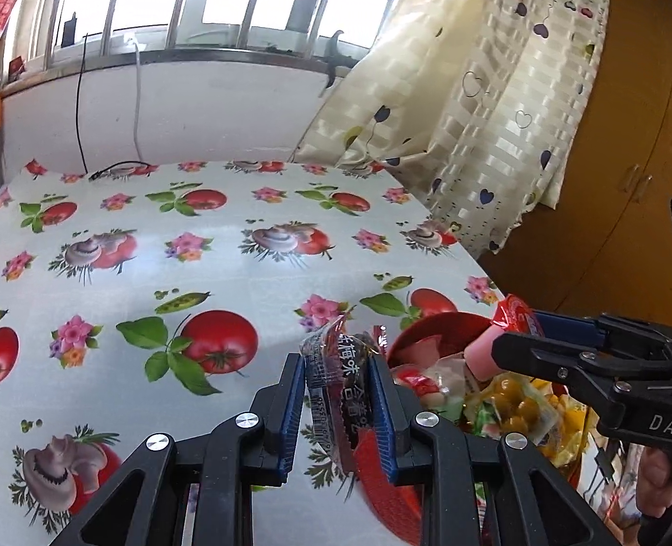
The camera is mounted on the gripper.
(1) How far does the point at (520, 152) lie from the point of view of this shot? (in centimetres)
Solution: 68.6cm
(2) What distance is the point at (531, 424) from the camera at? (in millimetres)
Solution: 177mm
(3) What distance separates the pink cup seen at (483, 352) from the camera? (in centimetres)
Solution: 14.1cm
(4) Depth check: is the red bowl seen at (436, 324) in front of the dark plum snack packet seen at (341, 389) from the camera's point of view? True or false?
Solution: false
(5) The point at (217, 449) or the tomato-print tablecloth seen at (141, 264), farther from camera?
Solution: the tomato-print tablecloth seen at (141, 264)
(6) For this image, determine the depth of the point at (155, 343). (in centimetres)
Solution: 21.2cm
